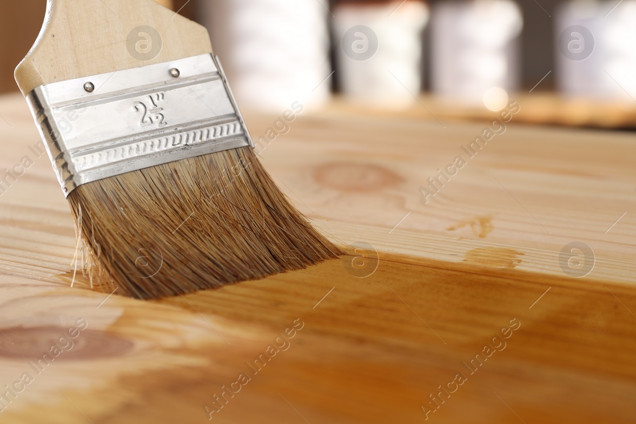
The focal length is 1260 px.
The distance from the camera to the brush bristle is 0.409 m.
In real life, the metal ferrule is about 0.064 m long.
The longest side of the brush bristle is approximately 0.081 m.
The picture puts the metal ferrule at a depth of 0.412 m.
